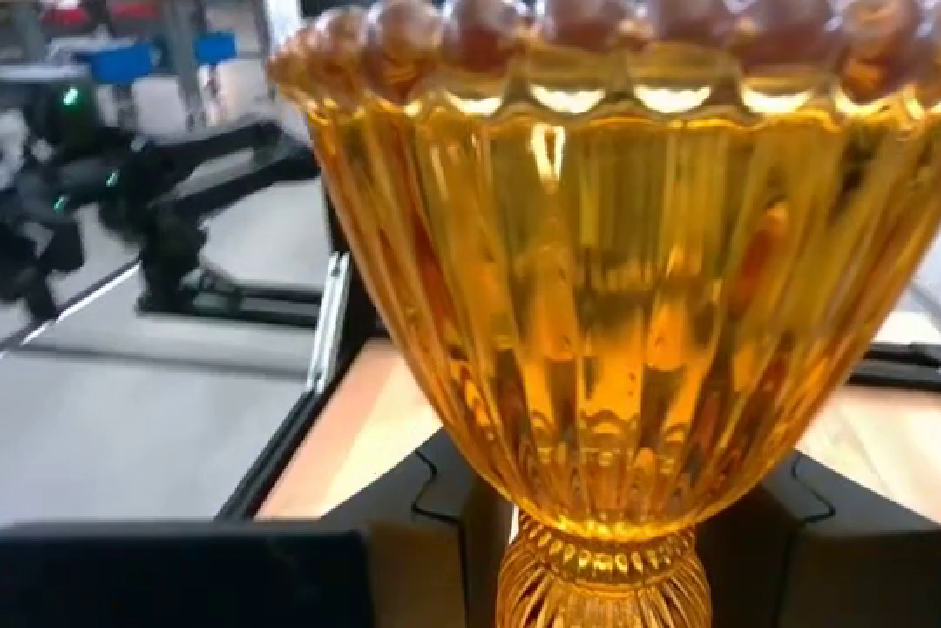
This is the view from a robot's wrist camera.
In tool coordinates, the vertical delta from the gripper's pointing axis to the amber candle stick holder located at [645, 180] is 0.05 meters up.
